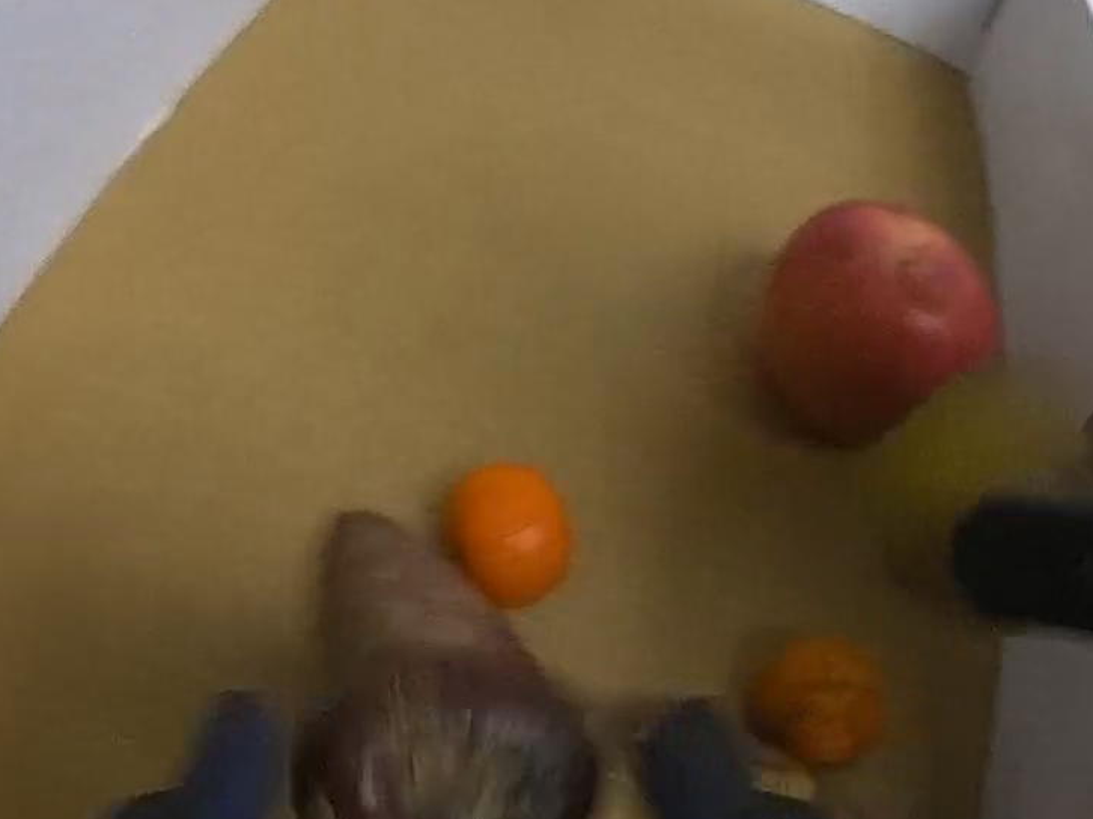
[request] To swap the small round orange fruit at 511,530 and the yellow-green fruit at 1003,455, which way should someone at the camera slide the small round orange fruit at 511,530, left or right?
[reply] Right.
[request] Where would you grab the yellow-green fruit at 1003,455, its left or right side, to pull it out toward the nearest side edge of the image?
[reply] Right.
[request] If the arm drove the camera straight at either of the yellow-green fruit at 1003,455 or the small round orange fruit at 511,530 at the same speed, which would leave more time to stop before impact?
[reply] The small round orange fruit.
